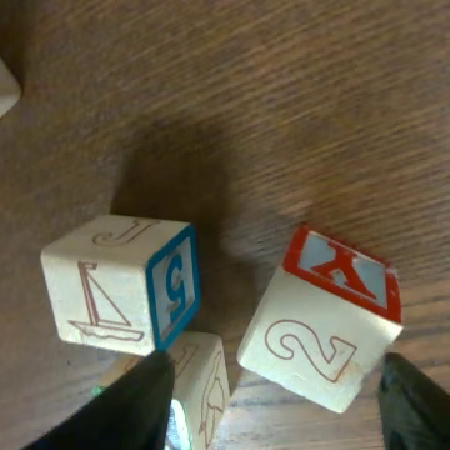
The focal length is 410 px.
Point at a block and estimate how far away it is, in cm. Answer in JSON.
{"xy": [325, 325], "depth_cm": 9.2}
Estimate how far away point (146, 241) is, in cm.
10.9
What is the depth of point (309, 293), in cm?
9.0
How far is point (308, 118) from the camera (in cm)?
10.6
